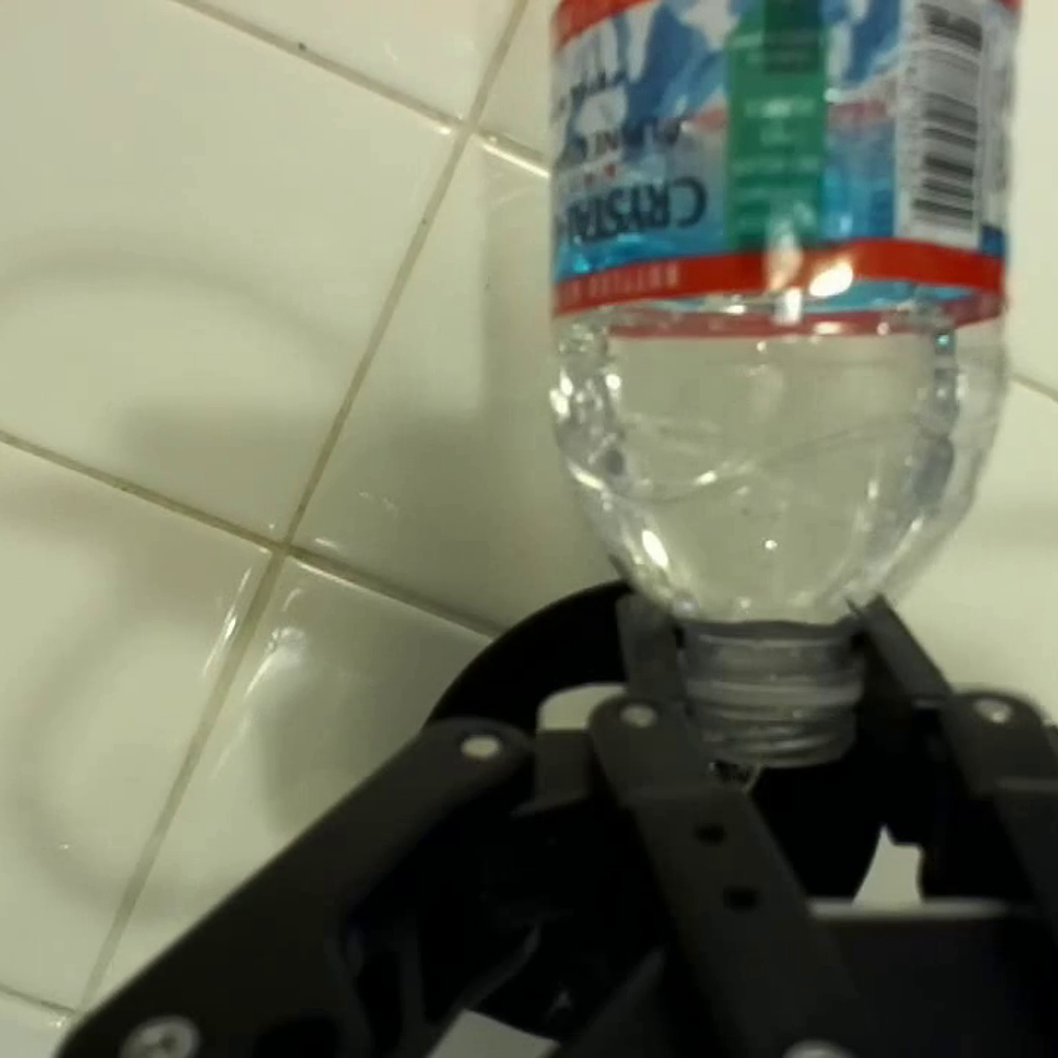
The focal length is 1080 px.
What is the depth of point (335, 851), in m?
0.102
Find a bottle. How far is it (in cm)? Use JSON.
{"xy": [783, 127], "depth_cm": 12.6}
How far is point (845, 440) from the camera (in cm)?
13.7
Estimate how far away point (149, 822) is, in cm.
24.0
